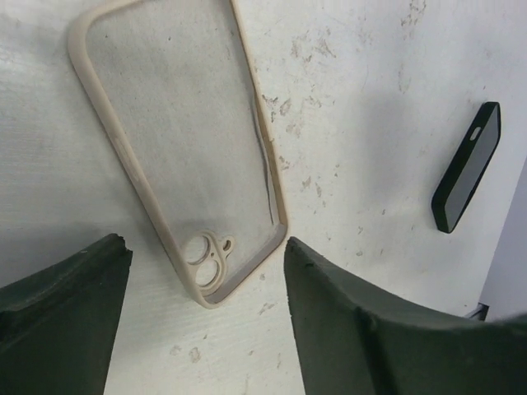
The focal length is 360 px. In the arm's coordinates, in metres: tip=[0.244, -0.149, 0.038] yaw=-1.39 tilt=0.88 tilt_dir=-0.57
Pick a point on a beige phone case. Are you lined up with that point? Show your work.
Beige phone case: pixel (177, 102)
Where the gripper would land, going straight down: (169, 225)
Gap right in the picture ≈ 0.007 m
Gap up in the picture ≈ 0.057 m
Picture right, in the arm's axes = (cos(yaw), sin(yaw)) = (cos(-1.39), sin(-1.39)) = (0.180, -0.984)
Picture up, in the arm's axes = (-sin(yaw), cos(yaw)) = (0.984, 0.180)
Move = gap right × picture right + gap up × picture up = 0.007 × (0.180, -0.984) + 0.057 × (0.984, 0.180) = (0.057, 0.003) m
New position = tip + move = (0.244, -0.149) + (0.057, 0.003) = (0.301, -0.146) m
Length of the move = √(0.057² + 0.003²) = 0.057 m
Lined up (within 0.02 m)? 0.057 ≥ 0.02, so no
